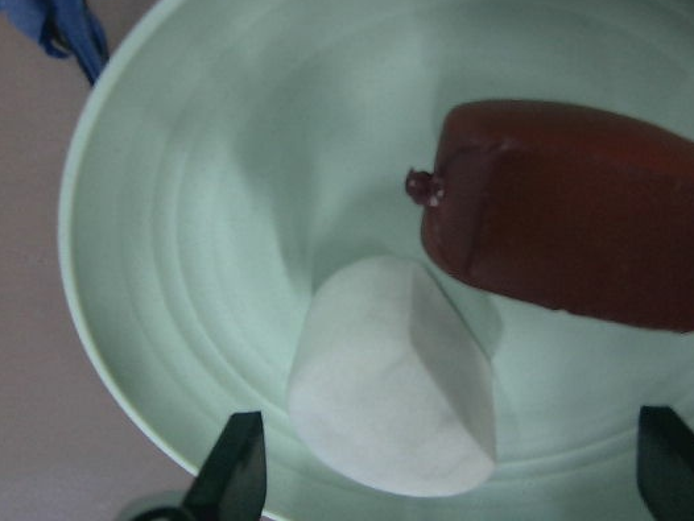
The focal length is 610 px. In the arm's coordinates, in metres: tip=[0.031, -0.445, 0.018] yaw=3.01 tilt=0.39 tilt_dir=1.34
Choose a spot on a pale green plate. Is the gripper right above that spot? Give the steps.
Pale green plate: at (256, 124)
Going straight down, the gripper lands at: (446, 426)
Gap right in the picture ≈ -0.045 m
Gap up in the picture ≈ 0.076 m
Picture right, in the arm's axes = (cos(yaw), sin(yaw)) = (cos(3.01), sin(3.01)) = (-0.991, 0.131)
Picture up, in the arm's axes = (-sin(yaw), cos(yaw)) = (-0.131, -0.991)
Move = gap right * picture right + gap up * picture up = -0.045 * (-0.991, 0.131) + 0.076 * (-0.131, -0.991) = (0.035, -0.081) m
Goal = tip + move = (0.031, -0.445) + (0.035, -0.081) = (0.066, -0.526) m
Length of the move = sqrt(0.035^2 + (-0.081)^2) = 0.088 m
Lined up (within 0.02 m)? 0.088 >= 0.02, so no
